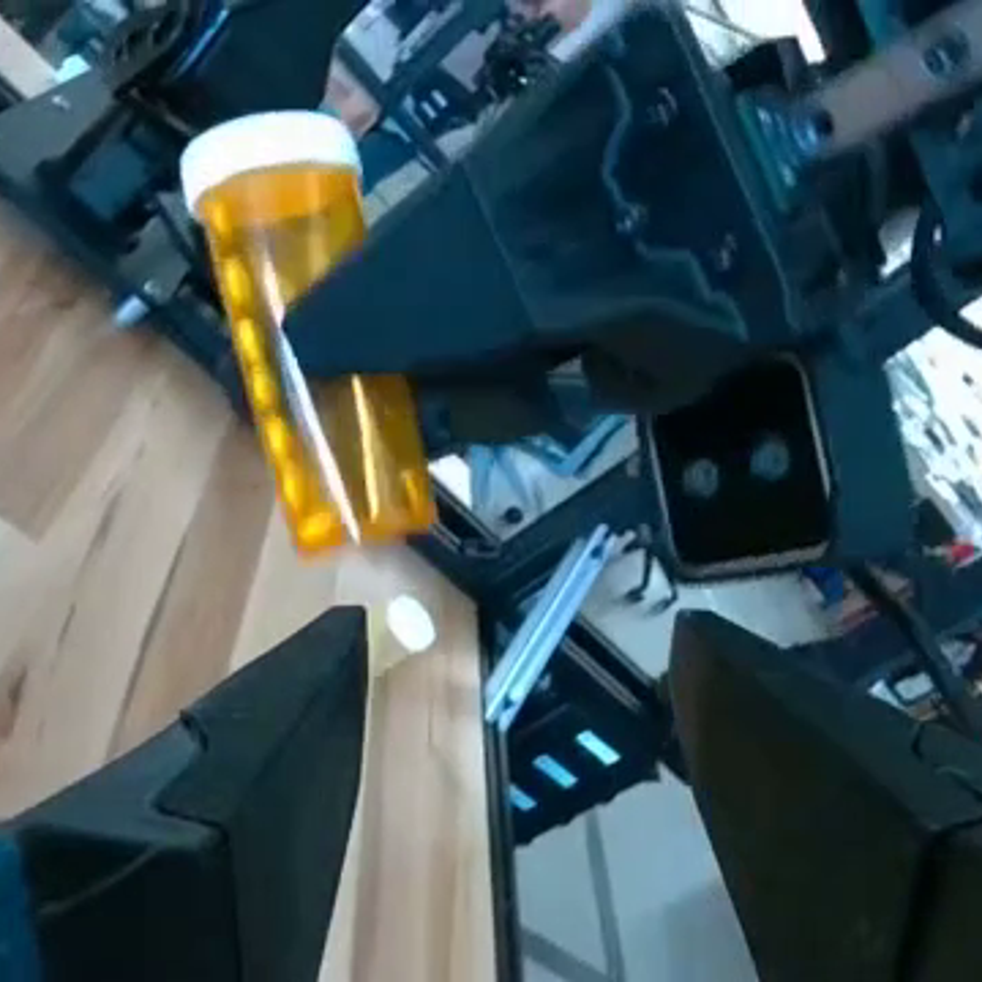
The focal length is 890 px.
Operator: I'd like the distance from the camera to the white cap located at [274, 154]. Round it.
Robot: roughly 6 in
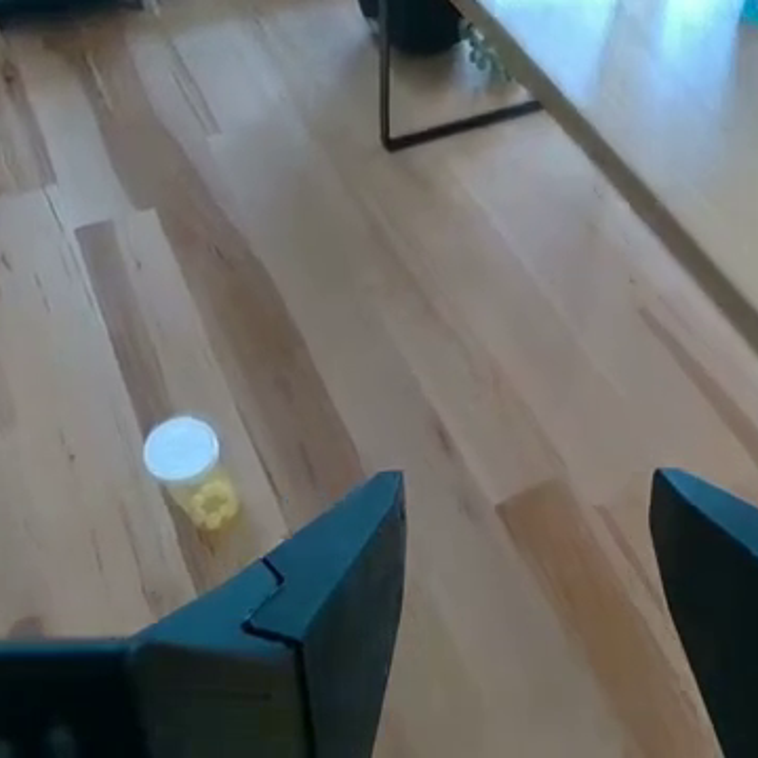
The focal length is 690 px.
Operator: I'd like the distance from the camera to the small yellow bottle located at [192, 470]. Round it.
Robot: roughly 10 in
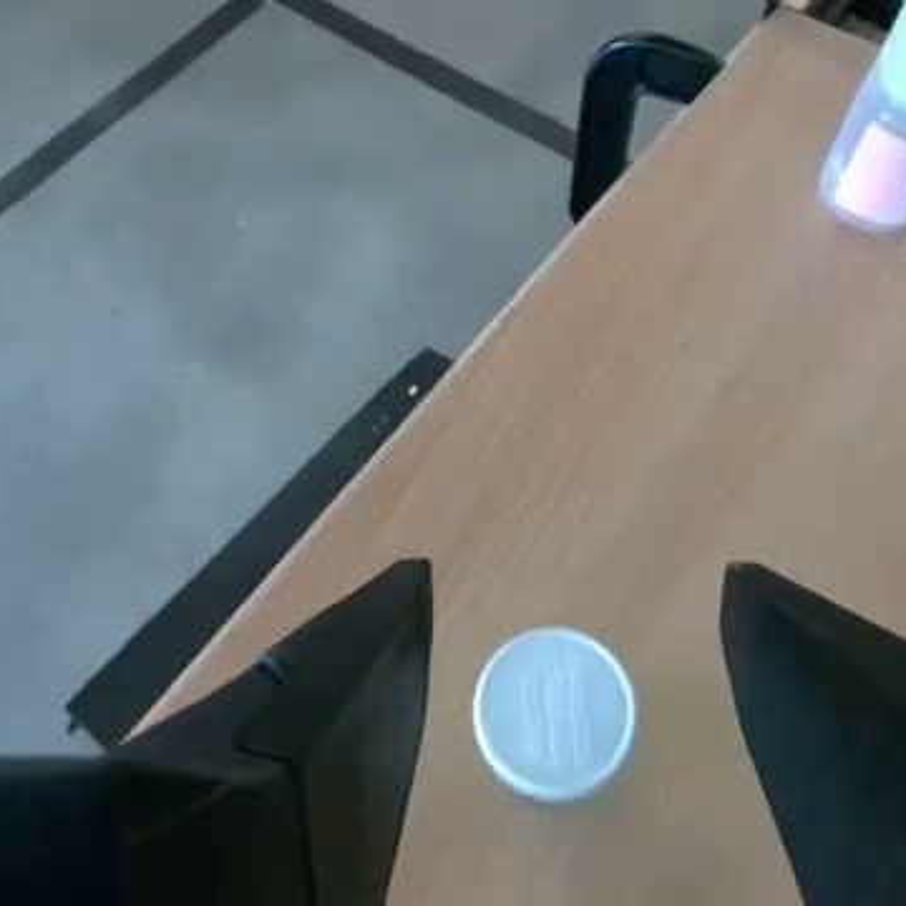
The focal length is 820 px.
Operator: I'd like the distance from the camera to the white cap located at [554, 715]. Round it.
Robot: roughly 5 in
